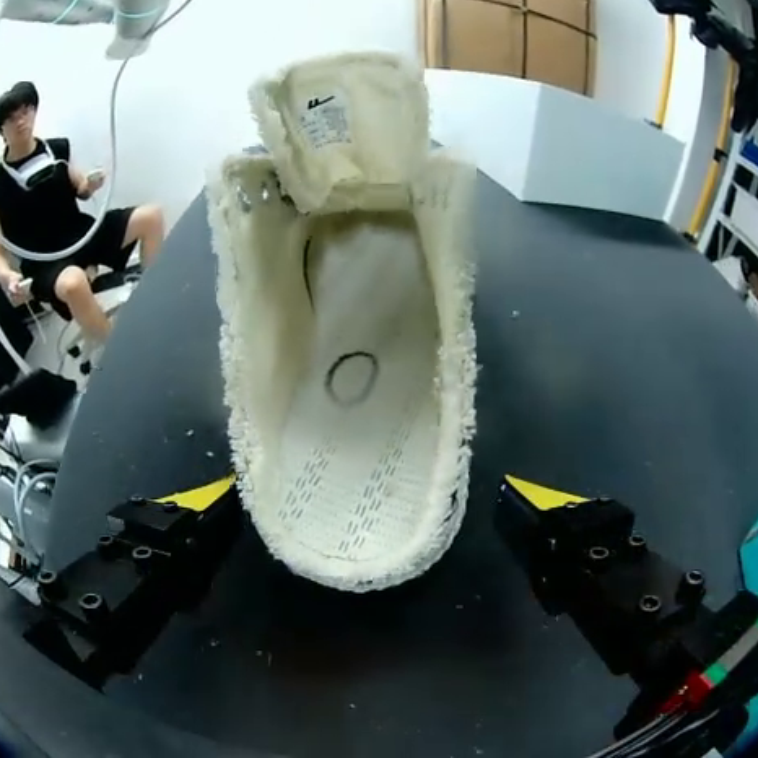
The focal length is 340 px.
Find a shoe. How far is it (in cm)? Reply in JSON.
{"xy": [342, 246], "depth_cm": 22.5}
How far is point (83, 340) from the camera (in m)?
1.210
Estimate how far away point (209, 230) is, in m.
0.288
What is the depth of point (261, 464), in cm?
8.9
